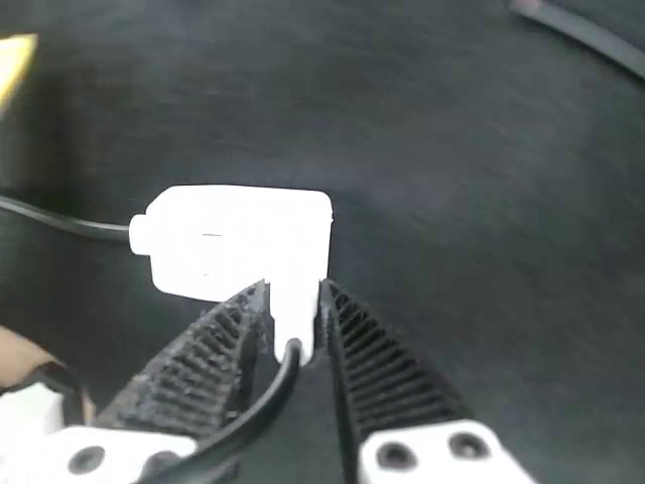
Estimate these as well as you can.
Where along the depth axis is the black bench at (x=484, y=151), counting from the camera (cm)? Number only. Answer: 12.6
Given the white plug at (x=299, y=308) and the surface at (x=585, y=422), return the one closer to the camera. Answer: white plug at (x=299, y=308)
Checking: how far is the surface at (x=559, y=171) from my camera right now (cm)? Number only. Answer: 12.6
